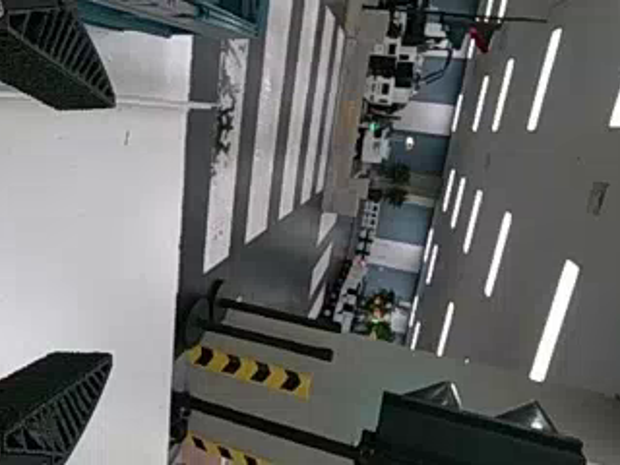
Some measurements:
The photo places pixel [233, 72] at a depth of 2.52 m.
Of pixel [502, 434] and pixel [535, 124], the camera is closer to pixel [502, 434].
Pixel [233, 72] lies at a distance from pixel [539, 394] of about 2.79 m.
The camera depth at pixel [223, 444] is 2.70 m.
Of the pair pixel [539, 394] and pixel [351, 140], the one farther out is pixel [351, 140].
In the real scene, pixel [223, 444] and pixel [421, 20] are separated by 9.23 m, point to point.
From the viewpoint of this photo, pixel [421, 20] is 9.14 m away.
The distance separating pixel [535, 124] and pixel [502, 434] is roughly 5.16 m.
